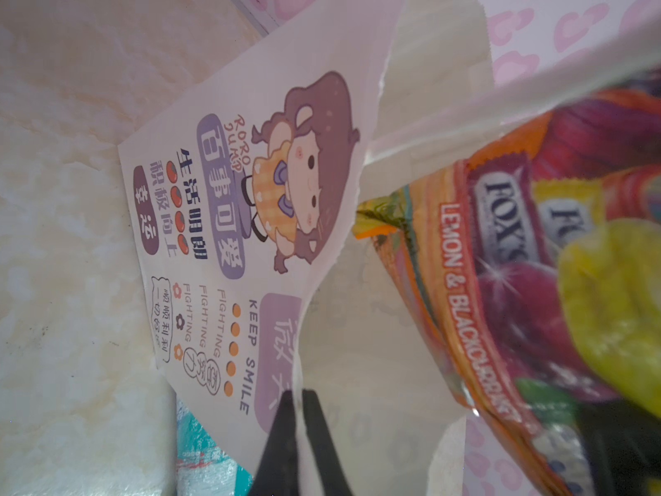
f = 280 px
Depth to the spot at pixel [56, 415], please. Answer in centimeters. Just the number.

20.1

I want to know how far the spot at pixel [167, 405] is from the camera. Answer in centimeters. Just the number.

26.4

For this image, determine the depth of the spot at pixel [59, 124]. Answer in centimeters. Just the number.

21.8

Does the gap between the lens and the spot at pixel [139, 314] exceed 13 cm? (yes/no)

Yes

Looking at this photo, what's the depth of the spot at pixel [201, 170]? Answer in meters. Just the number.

0.151

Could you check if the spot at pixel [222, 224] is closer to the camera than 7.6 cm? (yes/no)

No

